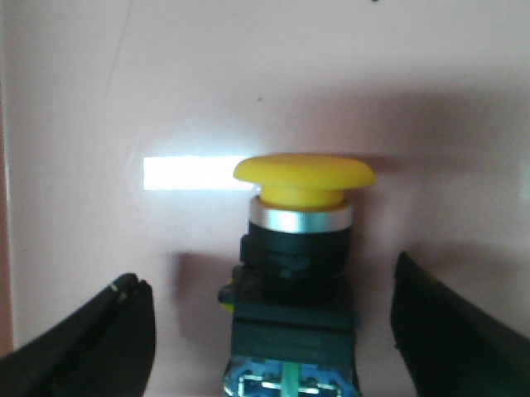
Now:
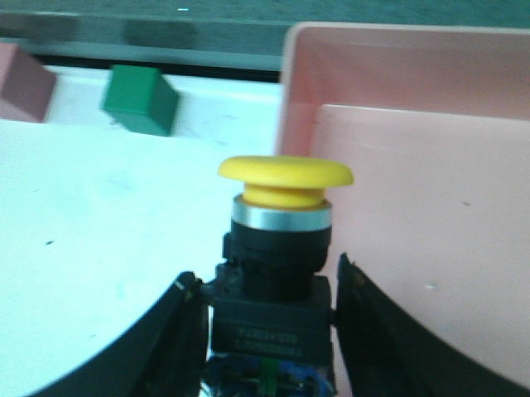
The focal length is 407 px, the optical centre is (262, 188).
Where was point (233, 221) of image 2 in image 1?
moved
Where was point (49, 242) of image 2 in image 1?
out of view
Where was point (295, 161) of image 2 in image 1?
moved
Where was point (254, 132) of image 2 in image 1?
out of view
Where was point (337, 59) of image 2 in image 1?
out of view
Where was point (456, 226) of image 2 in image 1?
[336, 69]
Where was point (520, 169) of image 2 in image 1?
out of view
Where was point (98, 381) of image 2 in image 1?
on the gripper
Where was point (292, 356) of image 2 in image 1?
moved
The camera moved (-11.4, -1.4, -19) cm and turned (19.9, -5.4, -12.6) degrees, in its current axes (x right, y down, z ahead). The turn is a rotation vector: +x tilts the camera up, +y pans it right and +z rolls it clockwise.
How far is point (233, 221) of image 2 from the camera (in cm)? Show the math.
Match in image 1: it moved, so can't triangulate
Depth by eye ≈ 10.5 cm
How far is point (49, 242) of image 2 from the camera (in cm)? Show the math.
Match in image 1: out of view, so can't triangulate
Depth by eye ≈ 40.1 cm
